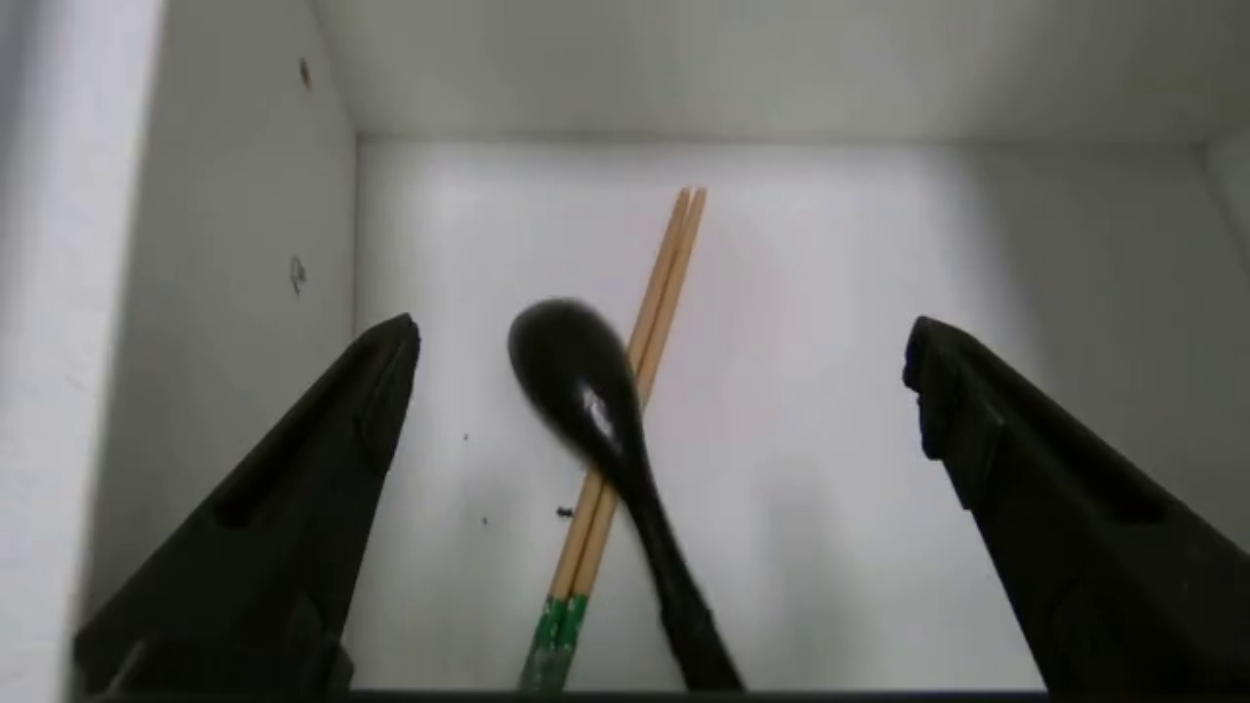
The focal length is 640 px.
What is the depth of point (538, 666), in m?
0.205
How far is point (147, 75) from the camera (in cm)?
9.9
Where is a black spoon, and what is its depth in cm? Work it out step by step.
Pixel: (567, 350)
Endpoints: (537, 303), (712, 619)
Span in pixels = √((712 − 537)² + (619 − 303)²) = 361 px
Physical span ≈ 12.5 cm
Distance = focal length × physical span ÷ span in pixels = 640 × 12.5 ÷ 361 = 22.2 cm
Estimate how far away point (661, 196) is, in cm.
26.5
